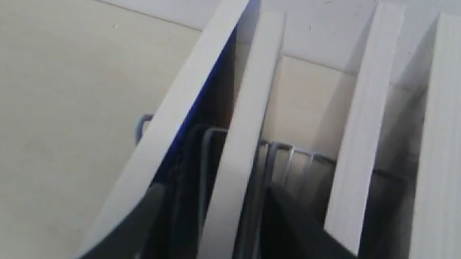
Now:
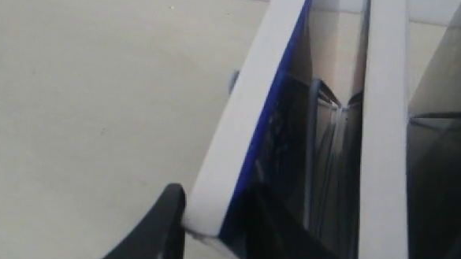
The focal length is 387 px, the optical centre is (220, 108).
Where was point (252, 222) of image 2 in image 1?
on the gripper
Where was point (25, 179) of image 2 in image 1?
out of view
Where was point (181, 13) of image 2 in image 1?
[125, 33]
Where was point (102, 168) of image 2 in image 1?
[25, 181]
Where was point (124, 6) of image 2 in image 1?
[68, 19]
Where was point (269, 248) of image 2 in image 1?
on the gripper
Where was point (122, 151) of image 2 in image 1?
[48, 165]
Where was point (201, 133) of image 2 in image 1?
[130, 153]
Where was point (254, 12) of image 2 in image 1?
[194, 41]
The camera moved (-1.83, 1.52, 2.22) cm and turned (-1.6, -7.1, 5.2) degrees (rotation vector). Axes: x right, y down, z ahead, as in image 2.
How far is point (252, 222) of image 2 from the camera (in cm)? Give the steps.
Match in image 1: it moves with the camera, so can't triangulate
Depth ~ 10.4 cm
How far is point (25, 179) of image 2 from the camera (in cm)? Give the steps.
Match in image 1: out of view, so can't triangulate
Depth ~ 37.2 cm
